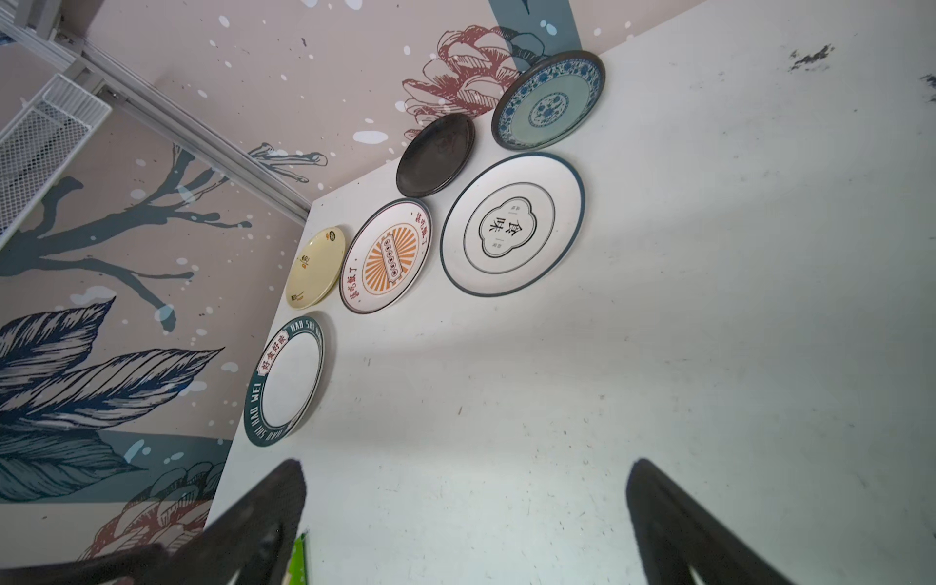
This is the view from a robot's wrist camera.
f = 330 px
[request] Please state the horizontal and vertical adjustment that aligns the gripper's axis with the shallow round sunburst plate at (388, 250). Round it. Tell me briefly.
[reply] Go 11 centimetres to the left and 9 centimetres down.
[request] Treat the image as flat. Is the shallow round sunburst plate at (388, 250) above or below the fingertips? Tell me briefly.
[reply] In the image, the shallow round sunburst plate at (388, 250) is above the fingertips.
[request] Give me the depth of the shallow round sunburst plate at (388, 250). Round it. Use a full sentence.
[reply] The shallow round sunburst plate at (388, 250) sits about 50 centimetres away.
